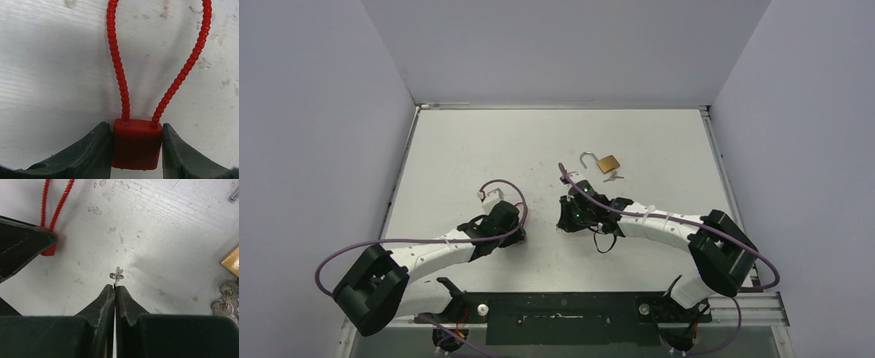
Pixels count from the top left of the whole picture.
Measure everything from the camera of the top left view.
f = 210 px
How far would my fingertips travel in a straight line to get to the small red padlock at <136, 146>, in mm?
16

